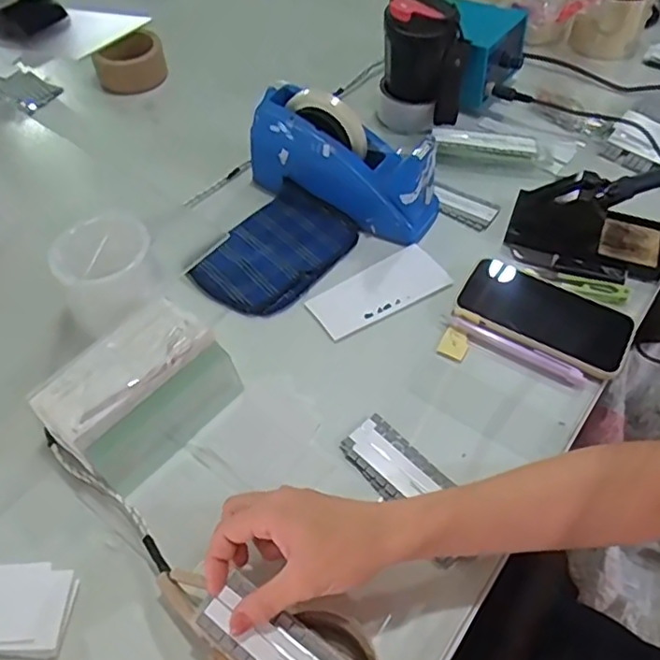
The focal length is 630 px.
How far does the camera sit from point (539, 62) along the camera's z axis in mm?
862

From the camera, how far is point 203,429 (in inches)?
21.39

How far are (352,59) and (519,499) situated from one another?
708 millimetres

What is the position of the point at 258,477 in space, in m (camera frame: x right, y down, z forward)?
(-0.060, 0.123, 0.521)

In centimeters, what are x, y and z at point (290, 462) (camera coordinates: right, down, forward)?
(-3.4, 11.3, 53.2)

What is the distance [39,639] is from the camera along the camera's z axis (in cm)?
43.3

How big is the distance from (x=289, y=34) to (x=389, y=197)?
1.367 feet

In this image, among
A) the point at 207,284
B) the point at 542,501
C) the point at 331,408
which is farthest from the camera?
the point at 207,284

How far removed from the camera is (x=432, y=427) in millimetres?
546

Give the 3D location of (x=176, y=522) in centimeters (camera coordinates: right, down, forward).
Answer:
(-11.9, 14.9, 48.3)

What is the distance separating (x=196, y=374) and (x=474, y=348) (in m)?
0.26

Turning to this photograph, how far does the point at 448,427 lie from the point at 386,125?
446mm

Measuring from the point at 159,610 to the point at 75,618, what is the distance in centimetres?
5.8

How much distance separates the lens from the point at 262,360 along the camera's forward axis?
22.86 inches

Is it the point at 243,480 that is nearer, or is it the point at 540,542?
the point at 540,542

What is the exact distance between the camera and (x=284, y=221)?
0.69 meters

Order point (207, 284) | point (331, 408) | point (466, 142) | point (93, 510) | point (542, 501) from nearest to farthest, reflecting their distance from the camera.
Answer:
point (542, 501), point (93, 510), point (331, 408), point (207, 284), point (466, 142)

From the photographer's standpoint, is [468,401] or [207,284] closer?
[468,401]

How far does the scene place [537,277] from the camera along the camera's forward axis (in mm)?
637

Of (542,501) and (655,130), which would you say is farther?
(655,130)

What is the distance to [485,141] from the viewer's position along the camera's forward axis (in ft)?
2.49

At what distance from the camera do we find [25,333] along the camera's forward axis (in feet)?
2.07
